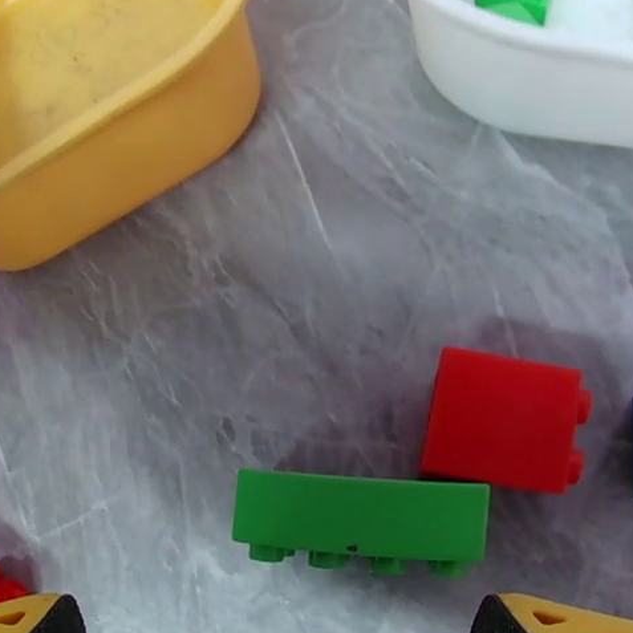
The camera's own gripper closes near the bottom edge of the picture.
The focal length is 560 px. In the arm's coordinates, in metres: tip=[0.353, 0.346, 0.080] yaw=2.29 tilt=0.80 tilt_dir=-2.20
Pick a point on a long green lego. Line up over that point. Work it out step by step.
Long green lego: pixel (393, 522)
Going straight down, the gripper lands at: (334, 583)
Gap right in the picture ≈ 0.019 m
Gap up in the picture ≈ 0.018 m
Picture right, in the arm's axes = (cos(yaw), sin(yaw)) = (cos(2.29), sin(2.29)) = (-0.659, 0.752)
Picture up, in the arm's axes = (-sin(yaw), cos(yaw)) = (-0.752, -0.659)
Move = gap right × picture right + gap up × picture up = 0.019 × (-0.659, 0.752) + 0.018 × (-0.752, -0.659) = (-0.026, 0.002) m
New position = tip + move = (0.353, 0.346) + (-0.026, 0.002) = (0.327, 0.348) m
Length of the move = √((-0.026)² + 0.002²) = 0.026 m
Lined up to begin with (within 0.02 m)? 0.026 ≥ 0.02, so no
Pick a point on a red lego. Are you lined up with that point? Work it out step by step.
Red lego: pixel (503, 418)
Going straight down, the gripper lands at: (334, 583)
Gap right in the picture ≈ 0.047 m
Gap up in the picture ≈ 0.041 m
Picture right, in the arm's axes = (cos(yaw), sin(yaw)) = (cos(2.29), sin(2.29)) = (-0.659, 0.752)
Picture up, in the arm's axes = (-sin(yaw), cos(yaw)) = (-0.752, -0.659)
Move = gap right × picture right + gap up × picture up = 0.047 × (-0.659, 0.752) + 0.041 × (-0.752, -0.659) = (-0.062, 0.008) m
New position = tip + move = (0.353, 0.346) + (-0.062, 0.008) = (0.291, 0.354) m
Length of the move = √((-0.062)² + 0.008²) = 0.063 m
Lined up (within 0.02 m)? 0.063 ≥ 0.02, so no
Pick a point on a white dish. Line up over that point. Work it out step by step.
White dish: pixel (584, 77)
Going straight down, the gripper lands at: (334, 583)
Gap right in the picture ≈ 0.088 m
Gap up in the picture ≈ 0.133 m
Picture right, in the arm's axes = (cos(yaw), sin(yaw)) = (cos(2.29), sin(2.29)) = (-0.659, 0.752)
Picture up, in the arm's axes = (-sin(yaw), cos(yaw)) = (-0.752, -0.659)
Move = gap right × picture right + gap up × picture up = 0.088 × (-0.659, 0.752) + 0.133 × (-0.752, -0.659) = (-0.158, -0.021) m
New position = tip + move = (0.353, 0.346) + (-0.158, -0.021) = (0.195, 0.325) m
Length of the move = √((-0.158)² + (-0.021)²) = 0.159 m
Lined up to begin with (within 0.02 m)? 0.159 ≥ 0.02, so no
